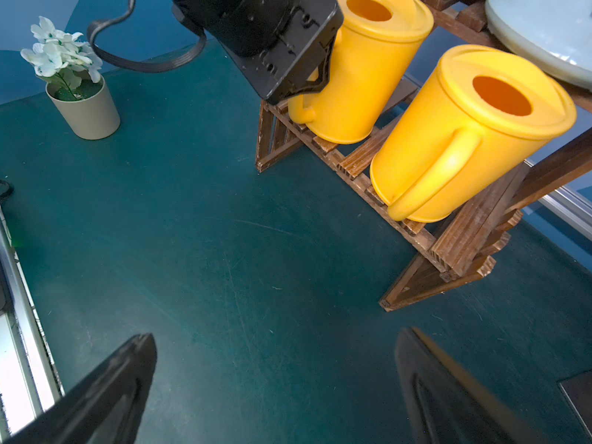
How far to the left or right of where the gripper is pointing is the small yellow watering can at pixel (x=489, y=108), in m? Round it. right 0.15
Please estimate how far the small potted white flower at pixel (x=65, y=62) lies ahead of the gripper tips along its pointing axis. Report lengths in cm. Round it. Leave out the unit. 32
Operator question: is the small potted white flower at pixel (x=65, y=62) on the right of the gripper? nope
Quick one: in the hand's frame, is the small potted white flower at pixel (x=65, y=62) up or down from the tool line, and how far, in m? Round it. up 0.10
